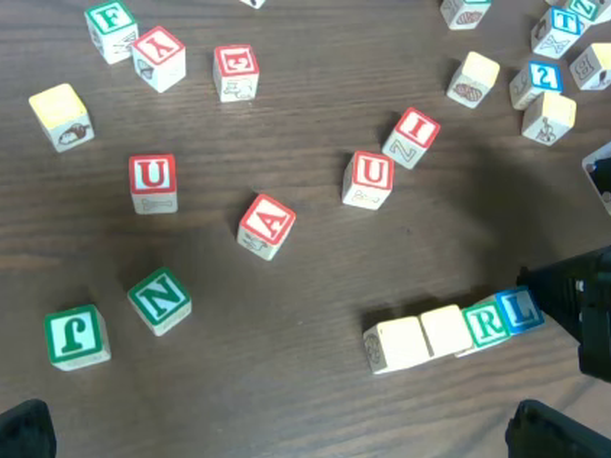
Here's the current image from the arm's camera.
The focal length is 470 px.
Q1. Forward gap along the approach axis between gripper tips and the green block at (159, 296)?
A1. 0.180 m

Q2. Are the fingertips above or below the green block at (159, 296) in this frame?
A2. Below

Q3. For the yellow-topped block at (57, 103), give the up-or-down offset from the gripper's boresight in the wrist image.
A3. 0.028 m up

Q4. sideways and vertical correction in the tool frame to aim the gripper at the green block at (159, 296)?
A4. 0.071 m left; 0.074 m down

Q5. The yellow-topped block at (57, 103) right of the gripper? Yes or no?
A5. No

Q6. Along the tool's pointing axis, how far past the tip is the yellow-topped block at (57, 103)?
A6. 0.268 m

